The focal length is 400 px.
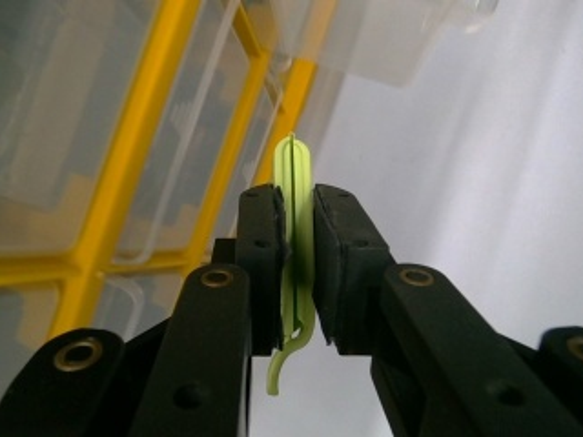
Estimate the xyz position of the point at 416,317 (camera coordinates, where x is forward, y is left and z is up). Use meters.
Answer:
(0.064, -0.020, -0.016)

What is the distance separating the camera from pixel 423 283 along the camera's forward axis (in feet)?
0.243

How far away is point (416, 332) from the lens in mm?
62

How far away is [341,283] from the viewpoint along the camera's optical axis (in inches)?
3.21

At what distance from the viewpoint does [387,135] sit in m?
0.329

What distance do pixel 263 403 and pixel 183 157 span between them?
0.230 metres

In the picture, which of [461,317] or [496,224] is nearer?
[461,317]

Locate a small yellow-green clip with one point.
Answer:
(294, 239)

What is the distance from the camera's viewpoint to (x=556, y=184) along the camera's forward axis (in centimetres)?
31.2

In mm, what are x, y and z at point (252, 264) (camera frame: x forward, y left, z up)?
(78, 8, -9)

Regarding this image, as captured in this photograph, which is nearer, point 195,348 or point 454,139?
point 195,348

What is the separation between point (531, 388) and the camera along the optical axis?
0.167 feet

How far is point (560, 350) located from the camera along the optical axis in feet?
0.201

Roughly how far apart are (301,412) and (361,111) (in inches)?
9.94

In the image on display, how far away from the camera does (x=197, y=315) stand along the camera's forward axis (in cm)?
6.3

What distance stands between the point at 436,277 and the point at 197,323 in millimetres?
44

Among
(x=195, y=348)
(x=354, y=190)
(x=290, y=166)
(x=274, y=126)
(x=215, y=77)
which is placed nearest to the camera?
(x=195, y=348)

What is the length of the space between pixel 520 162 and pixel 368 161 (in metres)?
0.115
